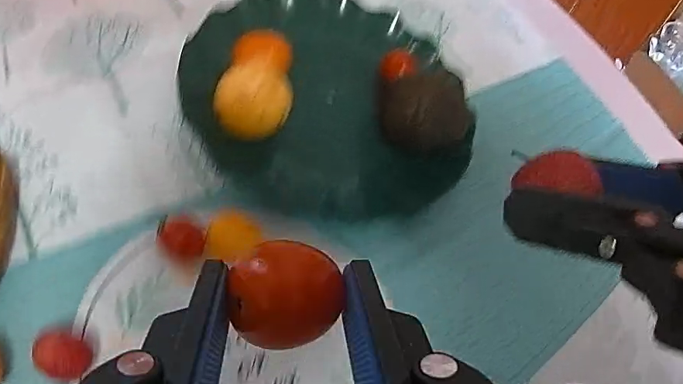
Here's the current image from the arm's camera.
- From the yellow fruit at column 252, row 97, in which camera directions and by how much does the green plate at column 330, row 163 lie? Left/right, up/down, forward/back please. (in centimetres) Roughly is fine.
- Right: 5 centimetres, then down: 4 centimetres, then forward: 3 centimetres.
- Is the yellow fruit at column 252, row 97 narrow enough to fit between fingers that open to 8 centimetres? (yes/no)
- Yes.
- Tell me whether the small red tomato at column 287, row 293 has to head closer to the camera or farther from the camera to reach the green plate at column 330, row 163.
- Farther.
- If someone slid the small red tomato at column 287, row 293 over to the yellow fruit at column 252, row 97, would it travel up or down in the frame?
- Up.
